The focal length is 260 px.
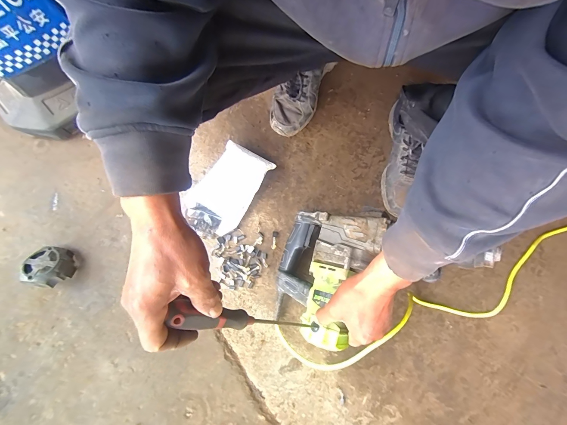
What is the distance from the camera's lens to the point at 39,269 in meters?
0.539

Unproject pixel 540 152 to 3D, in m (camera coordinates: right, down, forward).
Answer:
(0.215, -0.050, 0.220)

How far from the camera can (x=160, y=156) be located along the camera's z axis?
252 millimetres

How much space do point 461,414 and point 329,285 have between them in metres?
0.410

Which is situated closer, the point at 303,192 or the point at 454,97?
the point at 454,97

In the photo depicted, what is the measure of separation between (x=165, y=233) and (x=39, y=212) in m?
0.568

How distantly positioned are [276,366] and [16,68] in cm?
80.3

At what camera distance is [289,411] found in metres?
0.537

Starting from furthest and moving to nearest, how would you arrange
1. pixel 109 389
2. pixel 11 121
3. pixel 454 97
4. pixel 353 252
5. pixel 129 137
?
pixel 11 121 > pixel 109 389 > pixel 353 252 > pixel 454 97 > pixel 129 137

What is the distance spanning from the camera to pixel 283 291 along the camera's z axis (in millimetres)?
546

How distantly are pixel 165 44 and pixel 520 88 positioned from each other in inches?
12.62

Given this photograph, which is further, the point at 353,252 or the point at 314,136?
the point at 314,136

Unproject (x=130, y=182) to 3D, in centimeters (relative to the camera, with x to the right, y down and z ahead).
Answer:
(-14.3, -2.8, 24.6)

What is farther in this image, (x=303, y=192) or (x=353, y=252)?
(x=303, y=192)

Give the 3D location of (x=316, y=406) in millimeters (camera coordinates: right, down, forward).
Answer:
(68, 395, 537)

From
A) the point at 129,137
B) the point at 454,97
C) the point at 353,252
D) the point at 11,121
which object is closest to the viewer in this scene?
the point at 129,137

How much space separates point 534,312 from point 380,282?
1.594ft

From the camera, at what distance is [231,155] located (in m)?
0.605

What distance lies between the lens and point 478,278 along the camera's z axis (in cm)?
59.1

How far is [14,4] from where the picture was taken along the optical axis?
462 millimetres

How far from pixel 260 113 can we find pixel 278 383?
62.2 cm

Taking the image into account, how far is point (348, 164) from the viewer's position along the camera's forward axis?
64.3cm

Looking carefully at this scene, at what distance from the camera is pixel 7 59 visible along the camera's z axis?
1.682 feet
